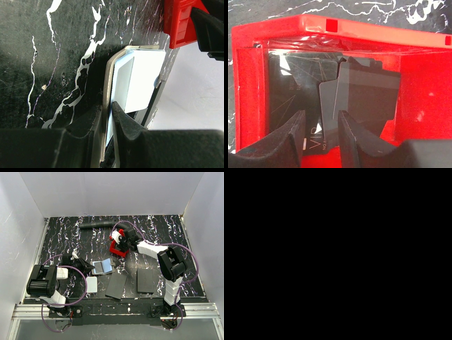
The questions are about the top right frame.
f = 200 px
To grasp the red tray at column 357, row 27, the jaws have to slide right.
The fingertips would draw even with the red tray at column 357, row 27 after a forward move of 0.015 m.
